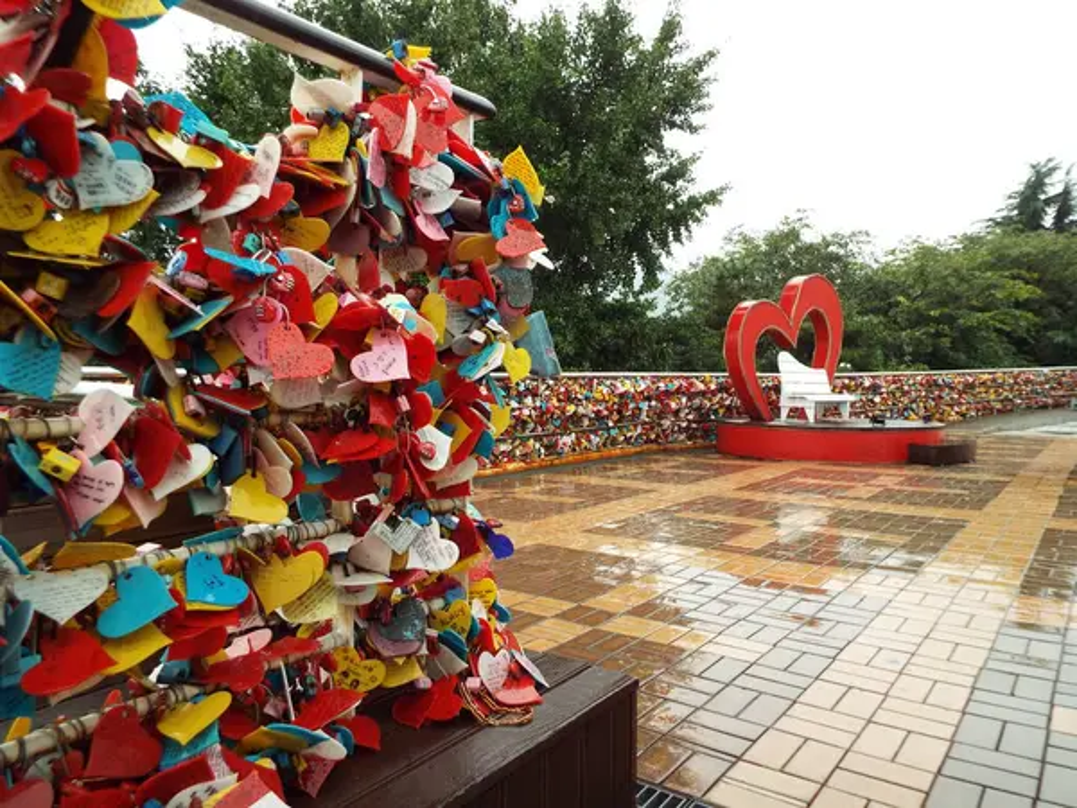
In this picture, how far from the camera is the blue heart tag at column 135, row 604?
Answer:
100.0 centimeters.
Checking: how far is the yellow heart tag at column 70, row 234 from my camera right now?
Answer:
92.5 centimeters.
how long is the blue heart tag at column 135, row 604 actually, not in the image
Answer:
8.8 centimeters.
how big is the heart-shaped tag at column 61, row 591 lengthwise
Answer:
9.1 centimeters.
Depth to the heart-shaped tag at column 61, row 591, please.
Answer:
95.2 centimeters.
What's the overall length of the yellow heart tag at column 70, row 234?
Answer:
8.0 centimeters.
